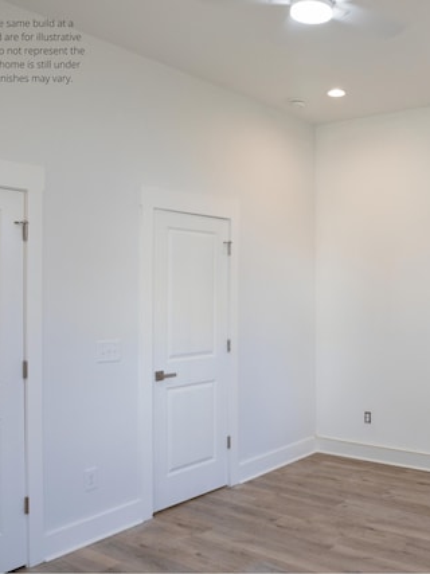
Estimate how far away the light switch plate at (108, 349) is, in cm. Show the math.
Opposite edges: (94, 351), (121, 351)
Actual size ≈ 16.9 cm
Size in the image = 121 - 94 = 27 px
Focal length ≈ 560 px
Distance from the camera = focal length × actual size / size in the image = 560 × 16.9 / 27 = 350.5 cm
